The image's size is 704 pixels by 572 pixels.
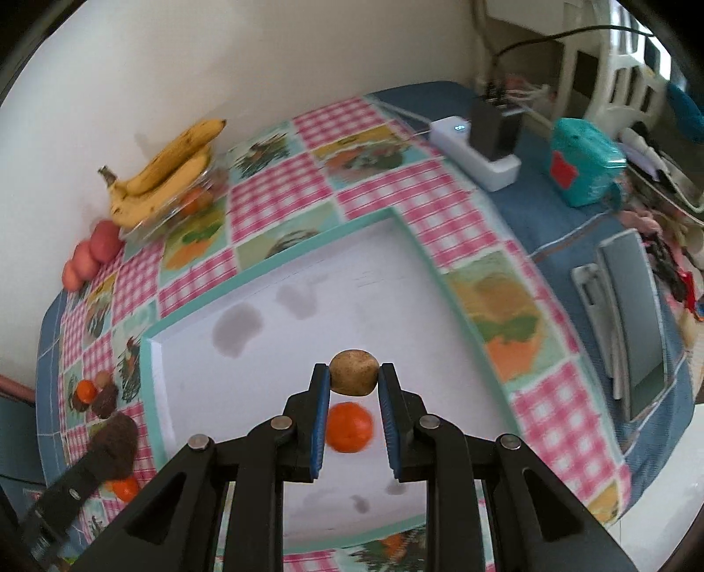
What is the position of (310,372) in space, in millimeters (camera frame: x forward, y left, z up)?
(205, 31, -54)

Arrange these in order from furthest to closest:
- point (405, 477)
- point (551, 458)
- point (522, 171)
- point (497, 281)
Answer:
point (522, 171), point (497, 281), point (551, 458), point (405, 477)

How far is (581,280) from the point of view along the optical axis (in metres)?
0.185

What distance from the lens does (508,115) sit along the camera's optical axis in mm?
170

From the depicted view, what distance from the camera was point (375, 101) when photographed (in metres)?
0.346

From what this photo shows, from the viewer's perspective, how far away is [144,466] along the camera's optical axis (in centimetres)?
19.6

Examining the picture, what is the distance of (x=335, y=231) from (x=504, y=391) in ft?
0.588

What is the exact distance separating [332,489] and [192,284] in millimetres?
248

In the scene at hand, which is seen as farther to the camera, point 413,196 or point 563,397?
point 413,196

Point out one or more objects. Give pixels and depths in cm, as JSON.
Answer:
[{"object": "small brown fruit", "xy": [354, 374], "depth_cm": 11.6}, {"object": "white box", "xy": [463, 152], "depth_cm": 24.2}, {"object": "orange", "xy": [350, 428], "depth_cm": 15.7}]

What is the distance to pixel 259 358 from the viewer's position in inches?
8.60

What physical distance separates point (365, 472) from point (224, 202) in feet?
1.132

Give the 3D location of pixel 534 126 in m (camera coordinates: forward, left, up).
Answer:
(0.281, -0.288, 0.276)

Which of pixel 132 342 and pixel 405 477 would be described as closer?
pixel 405 477

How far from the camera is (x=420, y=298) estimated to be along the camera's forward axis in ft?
0.693

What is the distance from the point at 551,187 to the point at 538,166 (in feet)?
0.132

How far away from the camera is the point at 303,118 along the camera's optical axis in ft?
1.181

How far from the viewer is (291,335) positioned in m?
0.221
